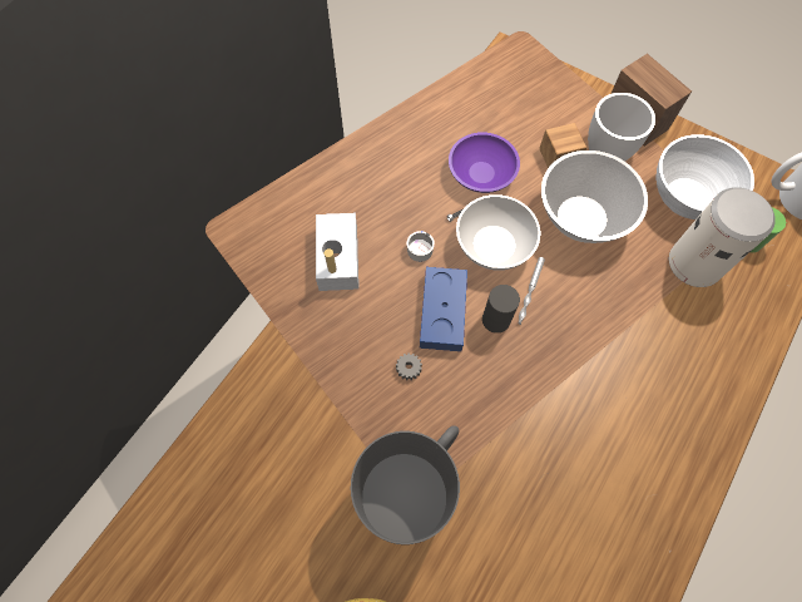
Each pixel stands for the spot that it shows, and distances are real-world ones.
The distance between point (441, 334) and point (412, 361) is 5 cm.
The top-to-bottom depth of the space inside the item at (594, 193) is 5 cm.
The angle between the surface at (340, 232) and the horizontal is 0°.
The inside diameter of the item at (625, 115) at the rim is 7 cm.
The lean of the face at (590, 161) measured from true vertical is 21°.
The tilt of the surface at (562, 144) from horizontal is 1°.
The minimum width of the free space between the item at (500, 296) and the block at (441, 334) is 2 cm.
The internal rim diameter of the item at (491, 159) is 8 cm.
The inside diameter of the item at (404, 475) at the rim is 10 cm.
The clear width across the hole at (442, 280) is 2 cm.
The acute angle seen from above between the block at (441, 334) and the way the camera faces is 5°.
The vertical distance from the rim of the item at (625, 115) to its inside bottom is 6 cm.
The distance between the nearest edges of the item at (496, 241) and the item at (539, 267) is 2 cm.
